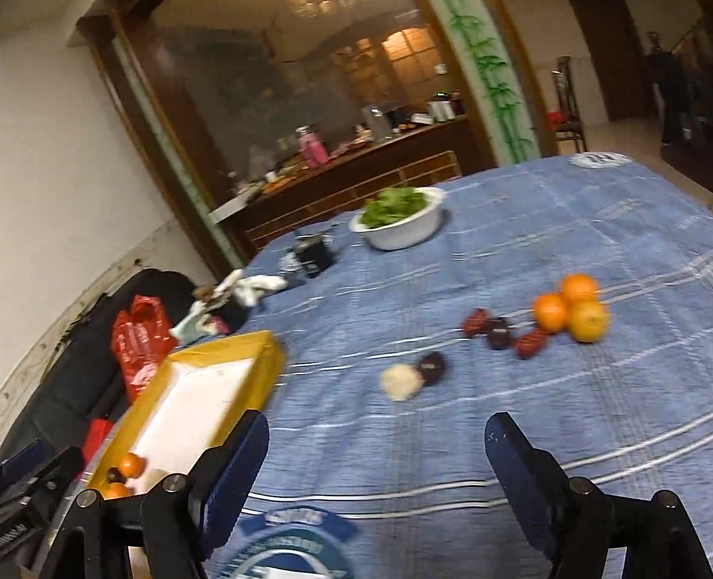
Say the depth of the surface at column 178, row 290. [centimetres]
Roughly 144.9 centimetres.

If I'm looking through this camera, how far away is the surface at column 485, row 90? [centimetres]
It's roughly 106.2 centimetres from the lens.

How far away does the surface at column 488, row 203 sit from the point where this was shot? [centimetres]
The camera is 50.0 centimetres from the surface at column 488, row 203.

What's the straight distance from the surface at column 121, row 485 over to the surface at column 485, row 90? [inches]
Straight line: 58.4 inches.

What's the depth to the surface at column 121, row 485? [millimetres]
The camera is 274 millimetres from the surface at column 121, row 485.

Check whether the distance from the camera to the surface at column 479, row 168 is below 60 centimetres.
No

